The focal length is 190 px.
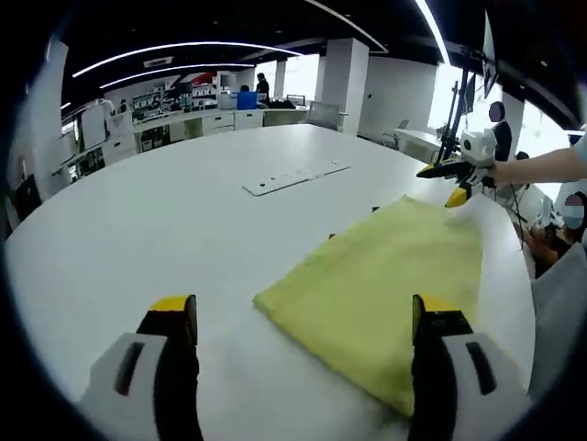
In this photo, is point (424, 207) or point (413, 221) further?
point (424, 207)

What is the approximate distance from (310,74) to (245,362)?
6084 mm

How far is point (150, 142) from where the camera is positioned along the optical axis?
3017mm

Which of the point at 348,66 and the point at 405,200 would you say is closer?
the point at 405,200

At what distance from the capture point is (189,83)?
12.270ft

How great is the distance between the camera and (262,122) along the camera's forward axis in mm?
2247

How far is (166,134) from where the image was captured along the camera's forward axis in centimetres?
326.6

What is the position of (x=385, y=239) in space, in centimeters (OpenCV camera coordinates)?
(12.0, 3.4, 25.9)

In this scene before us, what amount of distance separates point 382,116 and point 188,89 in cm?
529.5

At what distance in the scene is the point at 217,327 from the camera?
139 mm

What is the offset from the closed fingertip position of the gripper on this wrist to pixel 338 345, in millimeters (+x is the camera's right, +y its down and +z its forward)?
(33, 58, 9)

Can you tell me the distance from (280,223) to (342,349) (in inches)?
7.34

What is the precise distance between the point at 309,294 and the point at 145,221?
0.278m

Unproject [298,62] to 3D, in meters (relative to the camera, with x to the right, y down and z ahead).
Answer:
(-0.122, -4.770, 4.615)

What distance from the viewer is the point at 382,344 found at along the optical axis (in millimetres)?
134

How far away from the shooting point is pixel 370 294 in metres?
0.182

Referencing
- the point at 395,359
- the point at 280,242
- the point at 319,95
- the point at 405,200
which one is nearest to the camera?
the point at 395,359

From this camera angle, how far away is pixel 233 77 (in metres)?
3.969

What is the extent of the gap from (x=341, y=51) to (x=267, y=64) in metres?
3.618

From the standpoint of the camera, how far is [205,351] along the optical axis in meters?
0.117

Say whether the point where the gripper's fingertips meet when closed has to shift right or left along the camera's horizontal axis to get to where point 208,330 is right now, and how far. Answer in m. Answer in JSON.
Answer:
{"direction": "left", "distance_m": 0.081}

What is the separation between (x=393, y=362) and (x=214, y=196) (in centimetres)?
35.0

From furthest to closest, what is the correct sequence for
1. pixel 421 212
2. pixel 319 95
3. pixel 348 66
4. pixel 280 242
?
pixel 319 95, pixel 348 66, pixel 421 212, pixel 280 242

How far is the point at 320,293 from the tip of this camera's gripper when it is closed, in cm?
6.5

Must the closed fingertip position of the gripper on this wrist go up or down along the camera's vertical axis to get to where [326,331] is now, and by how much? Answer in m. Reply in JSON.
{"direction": "down", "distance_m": 0.049}

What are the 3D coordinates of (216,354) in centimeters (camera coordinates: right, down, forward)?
(-7.1, 11.4, 11.8)
